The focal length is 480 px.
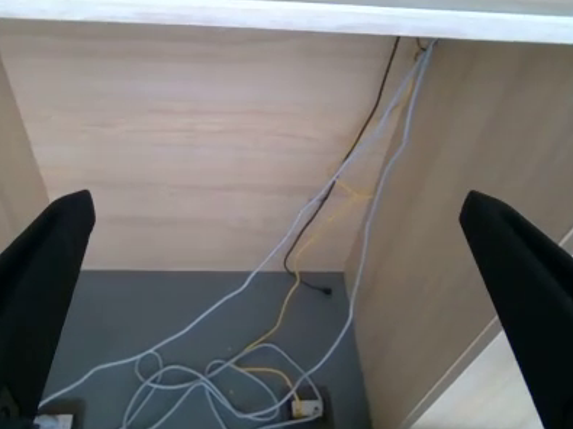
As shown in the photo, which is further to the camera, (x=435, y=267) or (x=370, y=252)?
(x=370, y=252)

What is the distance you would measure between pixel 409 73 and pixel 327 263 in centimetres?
59.7

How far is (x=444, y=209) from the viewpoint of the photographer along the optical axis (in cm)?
82.5

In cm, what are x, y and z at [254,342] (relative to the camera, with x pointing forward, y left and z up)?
(120.6, 7.7, -32.1)

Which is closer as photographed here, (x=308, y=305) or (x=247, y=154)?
(x=247, y=154)

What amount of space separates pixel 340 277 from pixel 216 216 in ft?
1.33

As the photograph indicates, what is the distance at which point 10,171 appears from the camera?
0.86m

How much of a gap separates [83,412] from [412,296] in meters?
0.76

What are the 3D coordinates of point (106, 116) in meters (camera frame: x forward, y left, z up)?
(0.937, 0.350, 0.191)

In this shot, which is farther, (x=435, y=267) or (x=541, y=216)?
(x=435, y=267)

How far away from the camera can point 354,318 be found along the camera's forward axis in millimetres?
1264

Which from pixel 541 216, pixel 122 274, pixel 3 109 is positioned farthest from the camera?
pixel 122 274

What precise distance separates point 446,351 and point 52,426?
0.83 meters

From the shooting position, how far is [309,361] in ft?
3.92

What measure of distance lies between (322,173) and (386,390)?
490mm

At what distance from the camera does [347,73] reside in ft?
3.02

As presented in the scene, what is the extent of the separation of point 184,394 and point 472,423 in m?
0.60

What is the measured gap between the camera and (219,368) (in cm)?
115.3

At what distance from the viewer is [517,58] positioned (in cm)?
65.7

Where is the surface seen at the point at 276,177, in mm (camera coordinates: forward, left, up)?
(1098, 21, 81)

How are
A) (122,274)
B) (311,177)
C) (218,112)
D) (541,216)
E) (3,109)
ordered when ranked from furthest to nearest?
(122,274) → (311,177) → (218,112) → (3,109) → (541,216)

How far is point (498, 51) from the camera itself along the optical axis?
0.70 metres

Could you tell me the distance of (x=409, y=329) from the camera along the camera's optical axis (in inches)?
37.27
